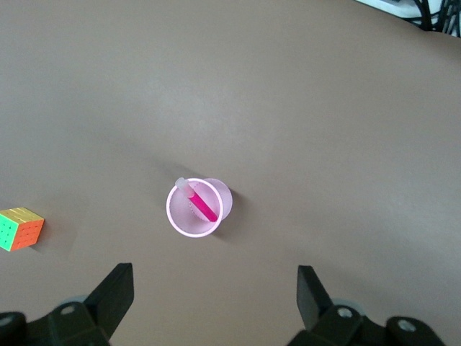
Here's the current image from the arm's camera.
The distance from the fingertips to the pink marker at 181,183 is 256 mm.
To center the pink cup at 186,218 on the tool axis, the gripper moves 69 mm to the left and 36 mm down.
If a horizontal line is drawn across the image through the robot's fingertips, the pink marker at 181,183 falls above it.
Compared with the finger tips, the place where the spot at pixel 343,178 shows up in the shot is higher.
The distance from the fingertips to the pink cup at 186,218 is 316 mm.
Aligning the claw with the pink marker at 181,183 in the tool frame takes 64 mm to the left and 30 mm up.
